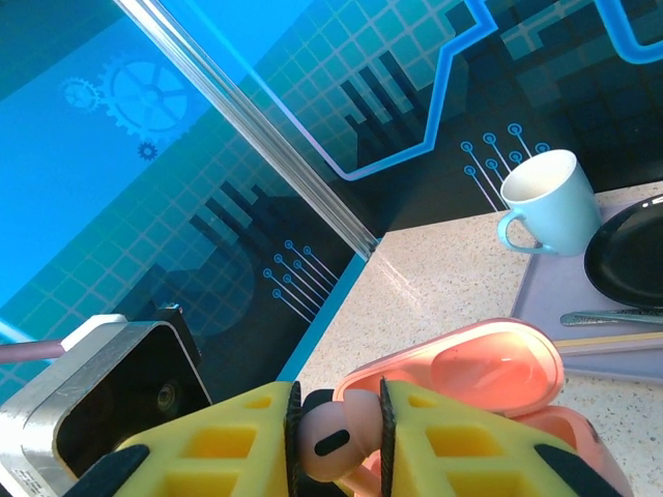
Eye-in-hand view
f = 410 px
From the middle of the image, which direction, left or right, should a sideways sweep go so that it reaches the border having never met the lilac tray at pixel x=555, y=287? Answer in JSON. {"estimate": "left"}
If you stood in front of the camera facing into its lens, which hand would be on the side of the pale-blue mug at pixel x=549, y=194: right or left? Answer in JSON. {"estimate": "left"}
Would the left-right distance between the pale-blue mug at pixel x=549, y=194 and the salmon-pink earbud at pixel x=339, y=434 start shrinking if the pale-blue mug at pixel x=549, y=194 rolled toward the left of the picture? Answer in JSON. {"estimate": "yes"}
